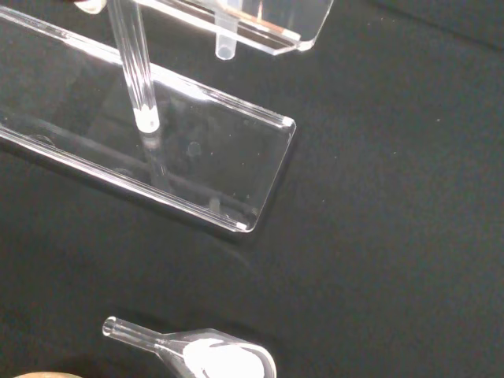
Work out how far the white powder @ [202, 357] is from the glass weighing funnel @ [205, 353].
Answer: Somewhere around 3 millimeters.
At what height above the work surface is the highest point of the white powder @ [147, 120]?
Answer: Its top is 32 millimeters up.
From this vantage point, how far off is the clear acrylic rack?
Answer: Approximately 349 millimeters.
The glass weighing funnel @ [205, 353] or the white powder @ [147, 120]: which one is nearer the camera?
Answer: Looks like the glass weighing funnel.
